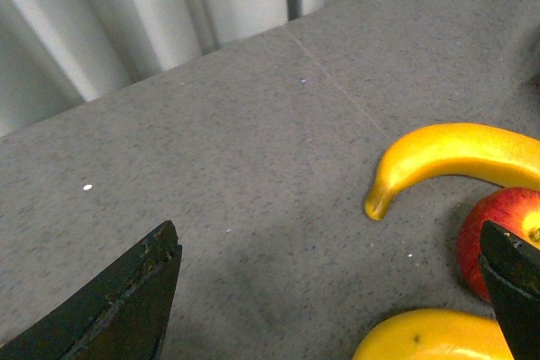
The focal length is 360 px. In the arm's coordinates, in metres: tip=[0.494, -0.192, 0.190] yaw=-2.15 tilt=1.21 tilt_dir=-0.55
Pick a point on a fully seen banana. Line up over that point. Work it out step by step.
Fully seen banana: at (504, 158)
Where the gripper would land: (316, 347)
Offset right in the picture ≈ 0.142 m
Offset up in the picture ≈ 0.116 m
Picture right, in the arm's axes = (cos(yaw), sin(yaw)) = (cos(-2.15), sin(-2.15)) = (-0.547, -0.837)
Picture up, in the arm's axes = (-sin(yaw), cos(yaw)) = (0.837, -0.547)
Move = offset right · picture right + offset up · picture up = 0.142 · (-0.547, -0.837) + 0.116 · (0.837, -0.547) = (0.019, -0.182) m
Target = tip + move = (0.494, -0.192) + (0.019, -0.182) = (0.513, -0.374) m
Distance to move = √(0.019² + (-0.182)²) = 0.183 m
Lined up already (within 0.02 m)? 0.183 ≥ 0.02, so no
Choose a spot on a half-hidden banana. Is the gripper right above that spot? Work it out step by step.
Half-hidden banana: at (426, 335)
Where the gripper would land: (316, 347)
Offset right in the picture ≈ 0.060 m
Offset up in the picture ≈ -0.002 m
Picture right, in the arm's axes = (cos(yaw), sin(yaw)) = (cos(-2.15), sin(-2.15)) = (-0.547, -0.837)
Picture up, in the arm's axes = (-sin(yaw), cos(yaw)) = (0.837, -0.547)
Move = offset right · picture right + offset up · picture up = 0.060 · (-0.547, -0.837) + (-0.002) · (0.837, -0.547) = (-0.034, -0.049) m
Target = tip + move = (0.494, -0.192) + (-0.034, -0.049) = (0.460, -0.241) m
Distance to move = √((-0.034)² + (-0.049)²) = 0.060 m
Lined up (within 0.02 m)? 0.060 ≥ 0.02, so no
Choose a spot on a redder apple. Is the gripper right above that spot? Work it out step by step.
Redder apple: at (524, 210)
Where the gripper would land: (316, 347)
Offset right in the picture ≈ 0.121 m
Offset up in the picture ≈ 0.056 m
Picture right, in the arm's axes = (cos(yaw), sin(yaw)) = (cos(-2.15), sin(-2.15)) = (-0.547, -0.837)
Picture up, in the arm's axes = (-sin(yaw), cos(yaw)) = (0.837, -0.547)
Move = offset right · picture right + offset up · picture up = 0.121 · (-0.547, -0.837) + 0.056 · (0.837, -0.547) = (-0.019, -0.132) m
Target = tip + move = (0.494, -0.192) + (-0.019, -0.132) = (0.475, -0.324) m
Distance to move = √((-0.019)² + (-0.132)²) = 0.133 m
Lined up (within 0.02 m)? 0.133 ≥ 0.02, so no
